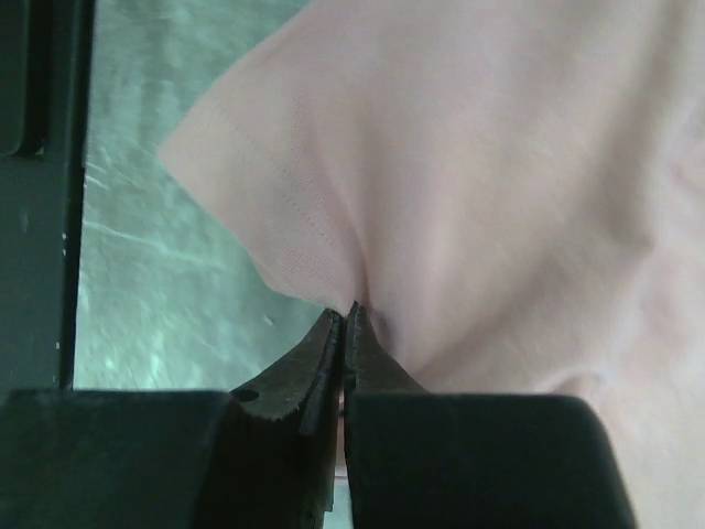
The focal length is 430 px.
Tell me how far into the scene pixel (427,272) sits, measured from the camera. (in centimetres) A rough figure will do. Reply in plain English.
The camera is 15 centimeters from pixel (427,272).
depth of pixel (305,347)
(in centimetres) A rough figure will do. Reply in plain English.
That's 10 centimeters.
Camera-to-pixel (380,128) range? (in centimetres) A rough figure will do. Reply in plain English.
Roughly 14 centimeters.
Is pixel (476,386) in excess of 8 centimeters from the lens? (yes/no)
yes
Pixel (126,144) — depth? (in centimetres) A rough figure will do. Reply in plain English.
Its depth is about 16 centimeters.
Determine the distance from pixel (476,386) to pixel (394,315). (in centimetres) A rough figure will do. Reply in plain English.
About 4 centimeters.
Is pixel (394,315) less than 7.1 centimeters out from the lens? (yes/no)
no
